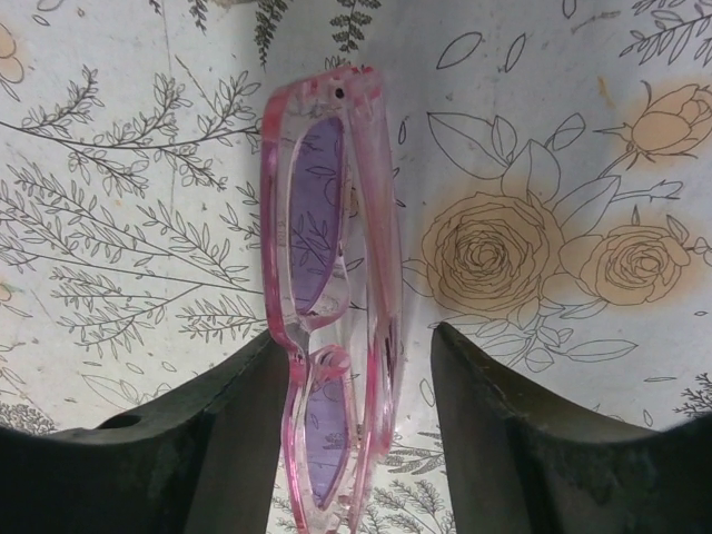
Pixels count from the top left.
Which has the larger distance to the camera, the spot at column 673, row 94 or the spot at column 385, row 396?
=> the spot at column 385, row 396
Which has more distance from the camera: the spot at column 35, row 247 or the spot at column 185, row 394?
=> the spot at column 35, row 247
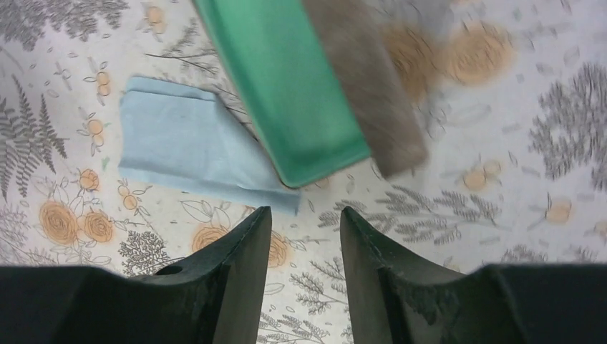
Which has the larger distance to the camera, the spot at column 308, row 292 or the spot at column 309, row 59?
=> the spot at column 308, row 292
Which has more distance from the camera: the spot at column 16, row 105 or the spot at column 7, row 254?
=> the spot at column 7, row 254
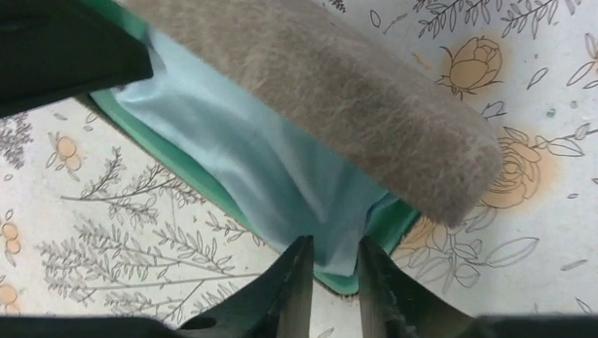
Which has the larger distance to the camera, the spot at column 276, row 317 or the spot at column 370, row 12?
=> the spot at column 370, row 12
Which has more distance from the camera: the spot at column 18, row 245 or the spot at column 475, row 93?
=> the spot at column 18, row 245
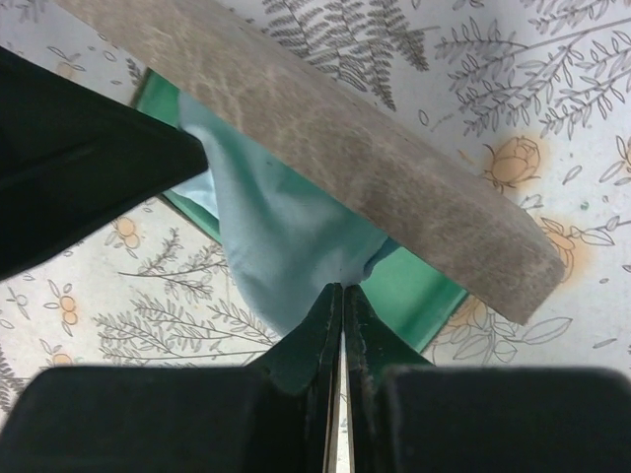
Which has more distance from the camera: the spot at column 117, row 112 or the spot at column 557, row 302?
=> the spot at column 557, row 302
